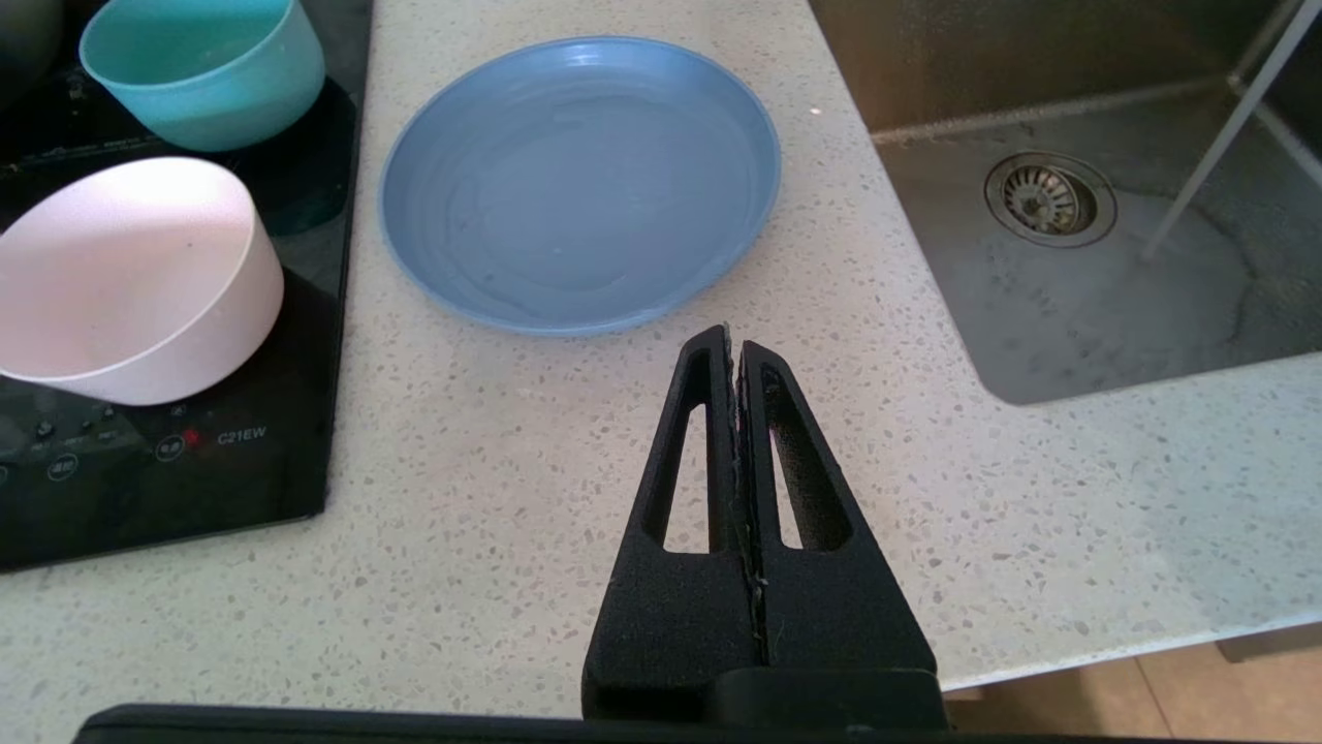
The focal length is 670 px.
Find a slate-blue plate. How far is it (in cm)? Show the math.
Pixel: (578, 180)
Opposite edges: (380, 215), (779, 158)
Size in the image = √((779 - 380)² + (215 - 158)²) = 403 px
Physical size ≈ 19.7 cm
Distance = focal length × physical size / size in the image = 670 × 19.7 / 403 = 32.8 cm
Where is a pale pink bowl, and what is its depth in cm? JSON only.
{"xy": [128, 279], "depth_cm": 32.8}
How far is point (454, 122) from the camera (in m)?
0.370
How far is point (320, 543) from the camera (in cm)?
27.3
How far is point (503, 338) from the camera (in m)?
0.316
